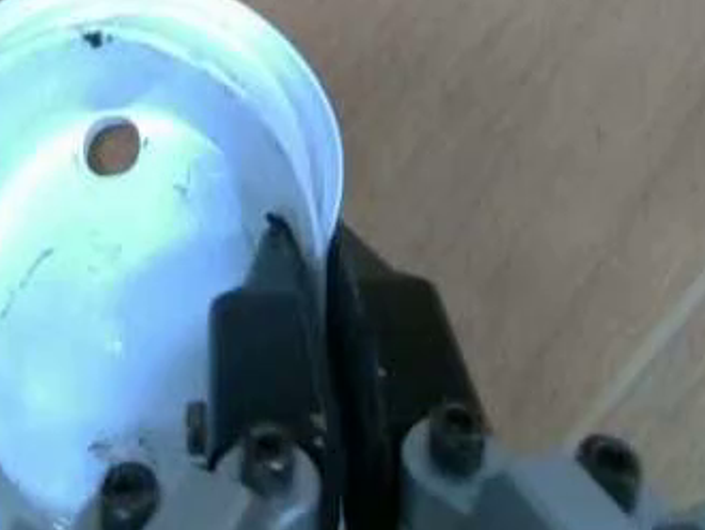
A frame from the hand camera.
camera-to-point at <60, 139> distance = 15.2 centimeters
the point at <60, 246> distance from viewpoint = 15.1 centimeters
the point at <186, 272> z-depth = 15.0 centimeters
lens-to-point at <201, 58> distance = 14.6 centimeters
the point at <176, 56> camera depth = 14.6 centimeters
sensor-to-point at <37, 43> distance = 14.3 centimeters
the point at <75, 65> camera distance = 14.7 centimeters
